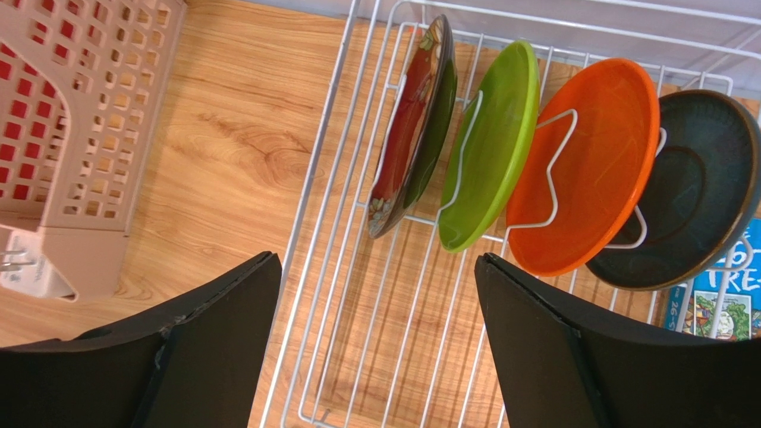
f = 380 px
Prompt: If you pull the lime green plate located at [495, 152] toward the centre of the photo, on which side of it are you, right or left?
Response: left

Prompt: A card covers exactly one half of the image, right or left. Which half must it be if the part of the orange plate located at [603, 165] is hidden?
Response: right

